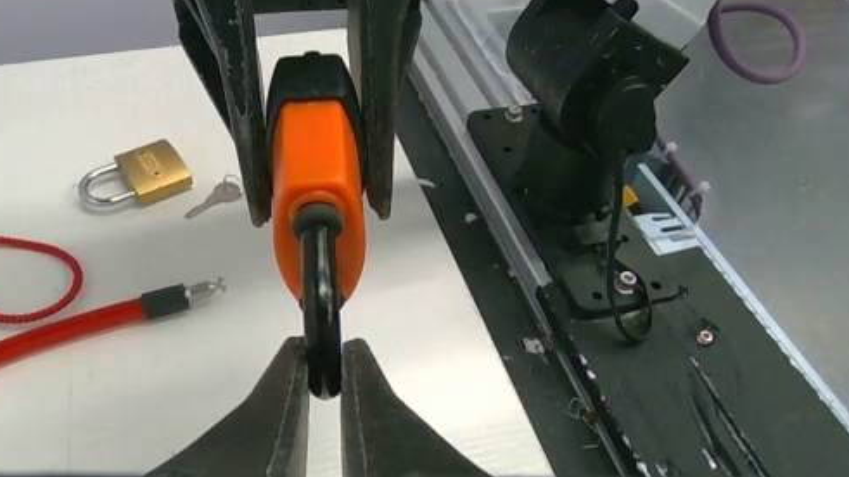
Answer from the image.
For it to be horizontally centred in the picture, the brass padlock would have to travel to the right.
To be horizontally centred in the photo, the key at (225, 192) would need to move right.
